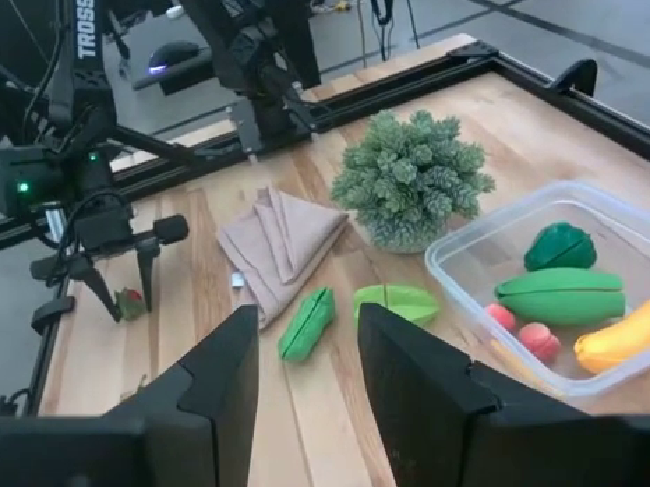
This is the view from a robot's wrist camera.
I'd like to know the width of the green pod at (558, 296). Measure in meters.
About 0.047 meters across.
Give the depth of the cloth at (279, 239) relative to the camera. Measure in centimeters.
It's about 55.0 centimeters away.
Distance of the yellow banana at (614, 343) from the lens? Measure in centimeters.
Depth: 32.8 centimeters.
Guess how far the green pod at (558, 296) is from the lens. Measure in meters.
Somewhere near 0.364 meters.
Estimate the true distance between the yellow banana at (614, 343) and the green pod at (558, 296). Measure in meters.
It's about 0.050 meters.
